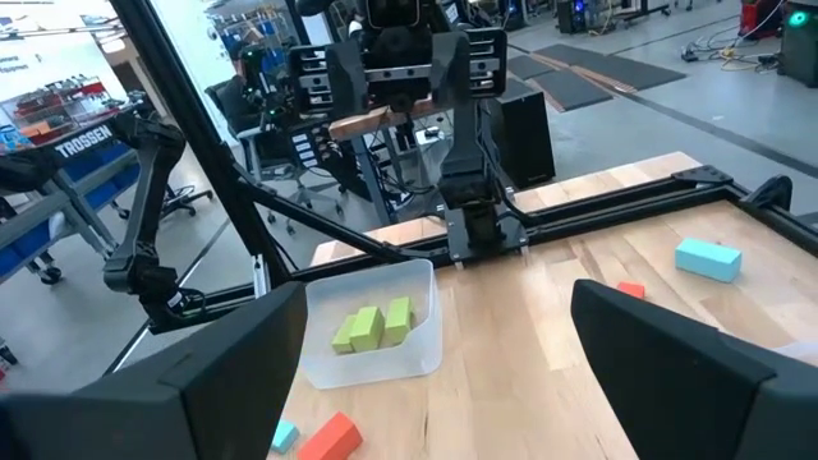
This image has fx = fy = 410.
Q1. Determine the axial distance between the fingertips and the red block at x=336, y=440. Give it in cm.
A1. Approx. 22.0 cm.

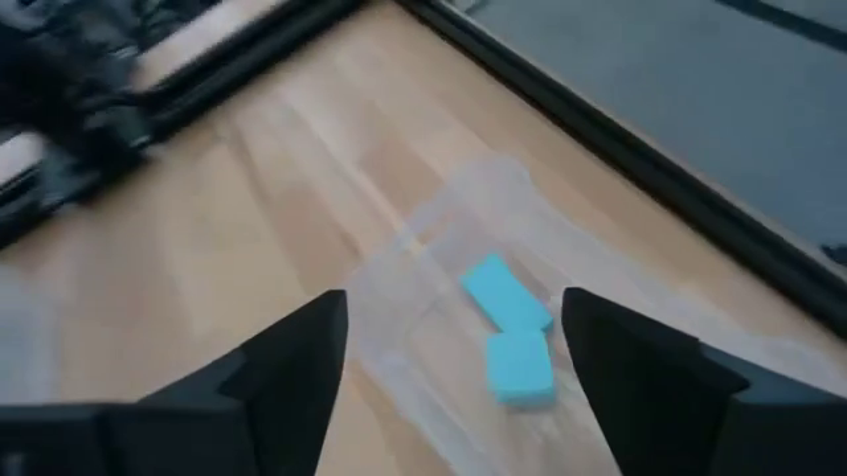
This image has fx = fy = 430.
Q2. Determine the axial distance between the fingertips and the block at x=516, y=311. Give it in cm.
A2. Approx. 13.6 cm.

